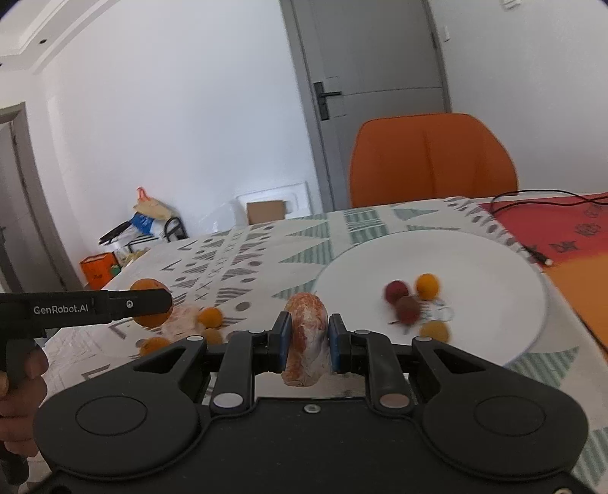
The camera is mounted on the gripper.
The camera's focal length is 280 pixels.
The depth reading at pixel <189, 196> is 1.79 metres.
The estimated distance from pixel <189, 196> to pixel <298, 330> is 1.91 metres.
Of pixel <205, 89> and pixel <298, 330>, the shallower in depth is pixel <298, 330>.
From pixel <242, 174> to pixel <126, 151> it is 0.95 metres.
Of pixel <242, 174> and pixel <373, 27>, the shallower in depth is pixel <373, 27>.
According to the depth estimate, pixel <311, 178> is 1.69 metres from the camera.
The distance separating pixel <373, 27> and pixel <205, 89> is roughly 1.09 metres.
